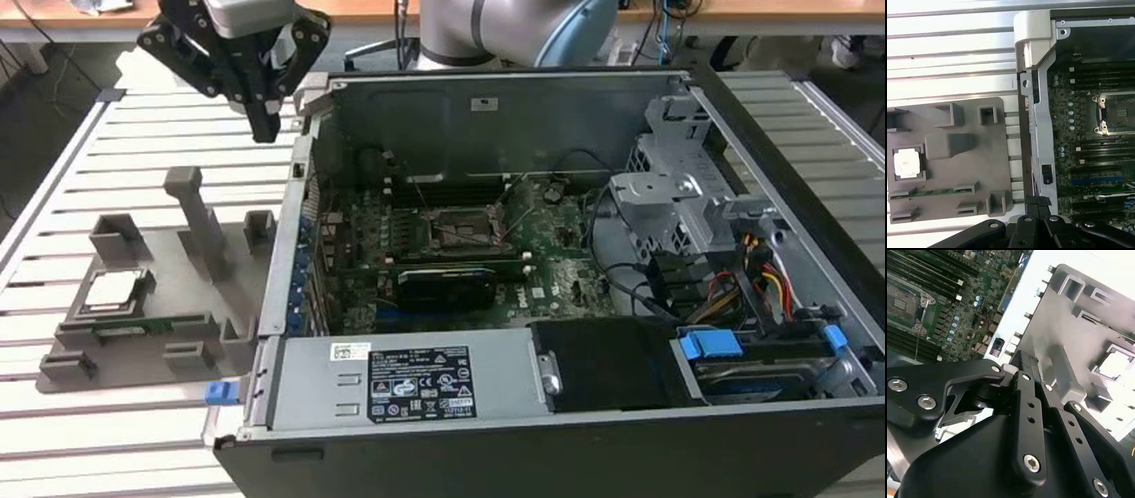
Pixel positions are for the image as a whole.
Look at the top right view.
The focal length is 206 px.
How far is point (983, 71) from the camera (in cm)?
37.6
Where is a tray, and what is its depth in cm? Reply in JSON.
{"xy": [963, 175], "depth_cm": 36.4}
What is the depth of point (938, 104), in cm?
33.0
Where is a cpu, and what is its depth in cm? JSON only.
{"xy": [907, 163], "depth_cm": 34.8}
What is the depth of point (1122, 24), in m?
0.212
